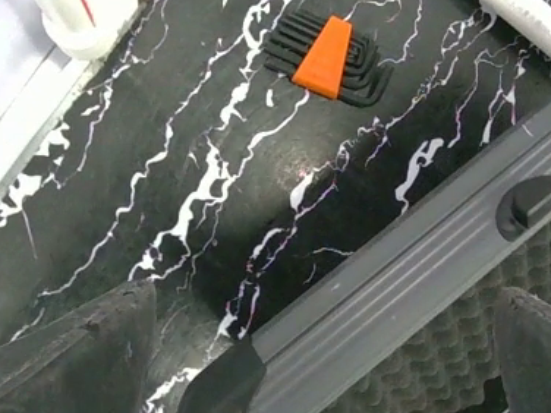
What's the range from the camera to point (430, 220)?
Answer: 0.245 meters
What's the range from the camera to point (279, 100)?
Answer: 0.422 meters
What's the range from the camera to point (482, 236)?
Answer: 0.234 meters
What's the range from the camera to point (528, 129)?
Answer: 0.251 meters
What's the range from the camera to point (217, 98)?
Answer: 0.417 meters
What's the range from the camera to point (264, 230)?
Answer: 0.423 meters
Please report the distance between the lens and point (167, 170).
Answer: 0.415 meters
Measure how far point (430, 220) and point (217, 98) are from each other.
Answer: 0.211 meters
